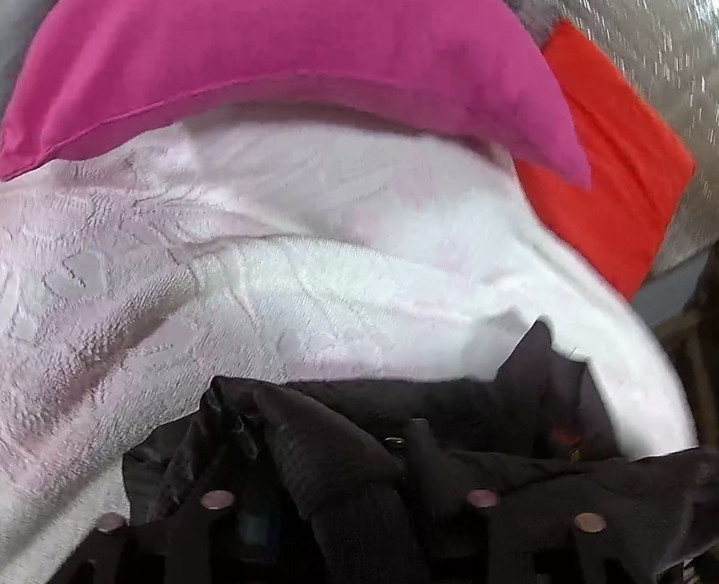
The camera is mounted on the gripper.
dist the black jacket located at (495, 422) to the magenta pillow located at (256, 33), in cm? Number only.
23.1
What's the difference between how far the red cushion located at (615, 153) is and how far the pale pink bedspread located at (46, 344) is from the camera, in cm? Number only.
33.7
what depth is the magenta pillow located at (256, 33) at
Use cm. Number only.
11.2
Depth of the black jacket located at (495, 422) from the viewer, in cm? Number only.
19.9
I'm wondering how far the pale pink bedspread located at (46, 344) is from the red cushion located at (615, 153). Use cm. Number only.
71.0
